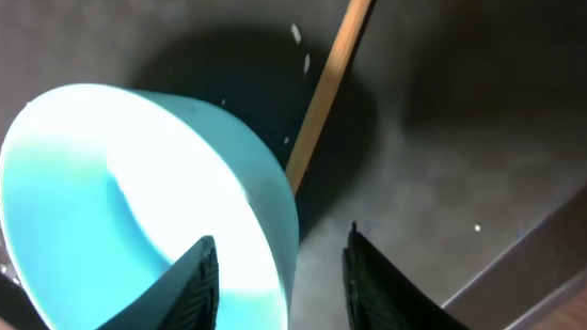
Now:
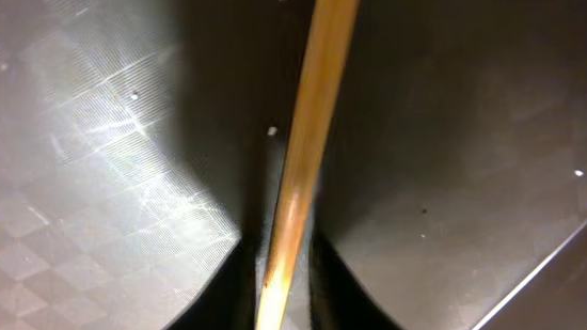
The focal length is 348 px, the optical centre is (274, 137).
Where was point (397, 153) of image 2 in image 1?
[352, 173]
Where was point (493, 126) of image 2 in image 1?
[415, 174]
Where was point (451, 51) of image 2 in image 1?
[390, 120]
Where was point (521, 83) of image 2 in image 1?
[433, 150]
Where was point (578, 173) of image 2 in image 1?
[477, 226]
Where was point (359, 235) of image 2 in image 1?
[323, 224]
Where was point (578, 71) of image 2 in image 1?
[471, 152]
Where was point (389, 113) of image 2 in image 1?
[349, 146]
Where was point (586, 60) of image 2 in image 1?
[475, 146]
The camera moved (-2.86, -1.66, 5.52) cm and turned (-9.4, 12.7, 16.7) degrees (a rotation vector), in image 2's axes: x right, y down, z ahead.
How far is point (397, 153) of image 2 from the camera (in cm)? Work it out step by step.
In image 1: (352, 173)
Lens distortion: small
Without the rotation = (352, 173) rotated by (9.4, -12.7, -16.7) degrees = (273, 104)
Shift in x = 273 − 397 = -124 px
Pixels from centre = 273 − 274 = -1 px
Depth = (focal length × move right − pixels from centre × move ahead) / shift = (348 × (-2.86) − (-1) × 5.52) / (-124) = (-995.28 − (-5.52)) / (-124) = -989.76 / (-124) = 8.0 cm
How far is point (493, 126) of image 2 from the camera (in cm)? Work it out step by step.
In image 1: (415, 174)
Lens distortion: small
Without the rotation = (415, 174) rotated by (9.4, -12.7, -16.7) degrees = (329, 88)
Shift in x = 329 − 493 = -164 px
Pixels from centre = 329 − 274 = 55 px
Depth = (focal length × move right − pixels from centre × move ahead) / shift = (348 × (-2.86) − 55 × 5.52) / (-164) = (-995.28 − 303.6) / (-164) = -1298.88 / (-164) = 7.9 cm
